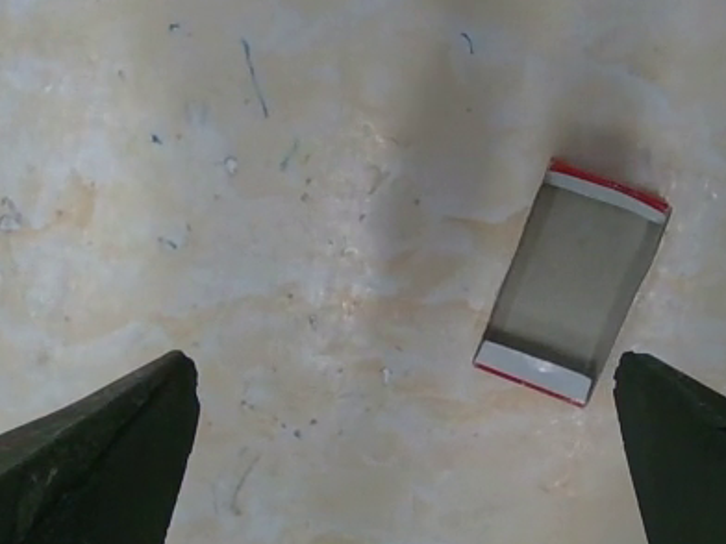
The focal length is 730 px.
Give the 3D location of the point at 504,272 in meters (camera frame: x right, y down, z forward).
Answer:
(0.044, 0.000, 0.224)

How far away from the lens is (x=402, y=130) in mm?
220

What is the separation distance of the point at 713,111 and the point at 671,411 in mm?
120

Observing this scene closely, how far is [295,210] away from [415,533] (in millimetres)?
121

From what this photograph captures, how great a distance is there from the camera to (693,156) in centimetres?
20.3

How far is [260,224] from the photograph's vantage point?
0.238 meters

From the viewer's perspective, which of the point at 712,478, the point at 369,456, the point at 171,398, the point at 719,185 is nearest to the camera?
the point at 712,478

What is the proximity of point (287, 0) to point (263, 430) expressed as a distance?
0.142 m

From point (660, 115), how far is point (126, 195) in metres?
0.170

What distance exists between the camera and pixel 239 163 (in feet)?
0.768

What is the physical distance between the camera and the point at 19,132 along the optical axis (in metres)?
0.248

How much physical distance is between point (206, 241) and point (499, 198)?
9.6cm

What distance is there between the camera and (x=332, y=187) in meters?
0.229

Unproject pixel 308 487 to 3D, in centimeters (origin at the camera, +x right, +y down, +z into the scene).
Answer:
(-1.9, 7.6, 26.0)

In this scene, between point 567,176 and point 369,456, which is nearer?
point 567,176

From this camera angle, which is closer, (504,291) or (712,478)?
(712,478)

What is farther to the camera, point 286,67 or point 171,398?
point 286,67

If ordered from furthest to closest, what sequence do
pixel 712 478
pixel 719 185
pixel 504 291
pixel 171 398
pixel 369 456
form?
pixel 369 456 > pixel 504 291 > pixel 719 185 > pixel 171 398 > pixel 712 478

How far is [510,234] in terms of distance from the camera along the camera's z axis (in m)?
0.221

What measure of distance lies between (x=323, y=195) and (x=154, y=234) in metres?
0.060

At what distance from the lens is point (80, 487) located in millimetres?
99

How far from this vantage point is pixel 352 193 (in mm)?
228

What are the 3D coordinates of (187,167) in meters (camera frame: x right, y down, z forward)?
(-0.056, -0.034, 0.238)
